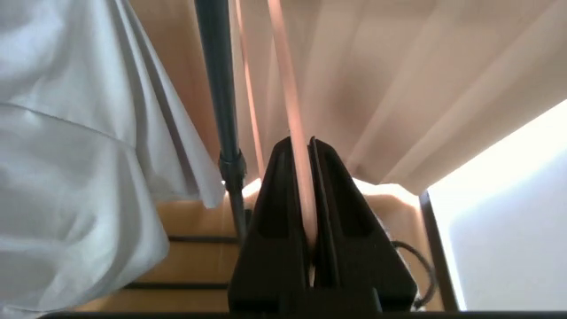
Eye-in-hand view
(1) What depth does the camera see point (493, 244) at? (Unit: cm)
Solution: 83.3
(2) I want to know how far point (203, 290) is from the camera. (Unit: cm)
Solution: 95.4
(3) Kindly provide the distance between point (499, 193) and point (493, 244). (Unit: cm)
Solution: 15.3
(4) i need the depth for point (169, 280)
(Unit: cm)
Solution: 96.0
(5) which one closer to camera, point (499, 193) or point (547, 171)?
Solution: point (547, 171)
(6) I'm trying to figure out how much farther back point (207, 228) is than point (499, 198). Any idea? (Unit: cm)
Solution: 23.0
